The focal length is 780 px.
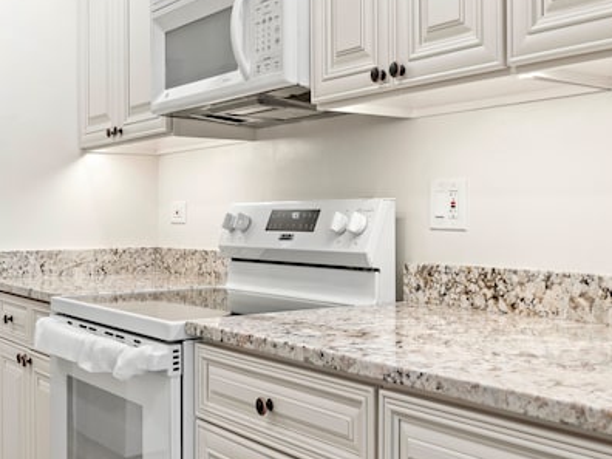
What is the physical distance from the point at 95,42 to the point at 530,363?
230 cm

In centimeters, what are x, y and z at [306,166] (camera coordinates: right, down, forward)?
(0, -20, 246)

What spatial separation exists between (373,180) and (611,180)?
2.49 feet

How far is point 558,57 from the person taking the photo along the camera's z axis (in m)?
1.30

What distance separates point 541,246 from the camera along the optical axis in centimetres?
173

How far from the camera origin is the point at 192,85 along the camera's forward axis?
225 centimetres

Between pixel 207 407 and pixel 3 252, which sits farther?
pixel 3 252

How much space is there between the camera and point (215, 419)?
5.33 feet

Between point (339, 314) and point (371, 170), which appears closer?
point (339, 314)

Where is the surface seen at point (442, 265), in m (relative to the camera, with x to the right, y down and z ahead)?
(0.34, 0.09, 1.94)

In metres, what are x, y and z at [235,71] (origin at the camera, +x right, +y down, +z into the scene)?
(-0.19, -0.42, 2.07)

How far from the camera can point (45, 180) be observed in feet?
9.91

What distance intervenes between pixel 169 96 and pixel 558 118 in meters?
1.18

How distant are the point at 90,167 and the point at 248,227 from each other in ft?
3.34

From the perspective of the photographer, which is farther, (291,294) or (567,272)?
(291,294)

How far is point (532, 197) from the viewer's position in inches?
68.8

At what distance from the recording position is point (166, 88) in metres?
2.38

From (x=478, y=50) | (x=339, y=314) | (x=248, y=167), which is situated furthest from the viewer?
(x=248, y=167)

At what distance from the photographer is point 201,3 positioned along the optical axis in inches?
85.8

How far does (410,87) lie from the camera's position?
5.29 ft

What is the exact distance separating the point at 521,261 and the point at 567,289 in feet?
0.51

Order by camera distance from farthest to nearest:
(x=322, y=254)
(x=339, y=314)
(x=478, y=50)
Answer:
1. (x=322, y=254)
2. (x=339, y=314)
3. (x=478, y=50)

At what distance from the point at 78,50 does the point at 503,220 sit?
1.96 meters
